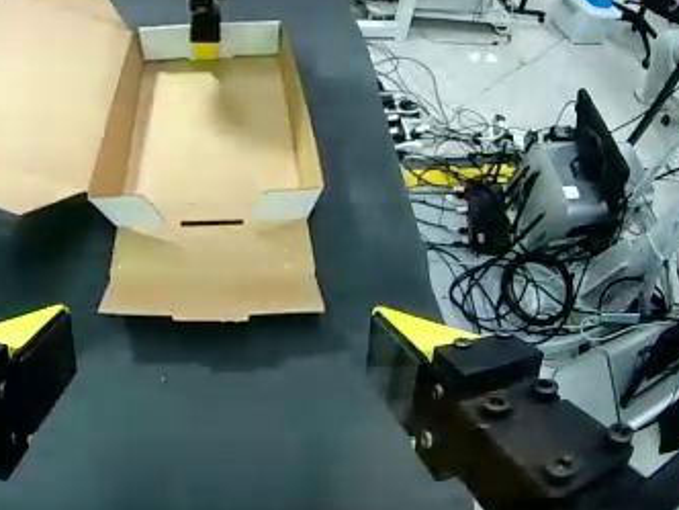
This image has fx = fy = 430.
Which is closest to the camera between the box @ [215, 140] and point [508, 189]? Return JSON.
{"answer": "box @ [215, 140]"}
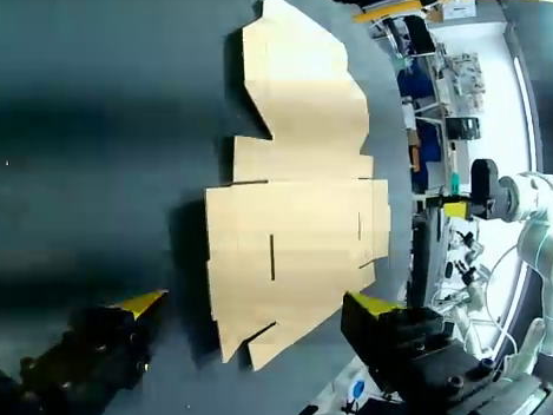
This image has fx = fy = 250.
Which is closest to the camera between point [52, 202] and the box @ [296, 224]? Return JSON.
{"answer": "point [52, 202]"}
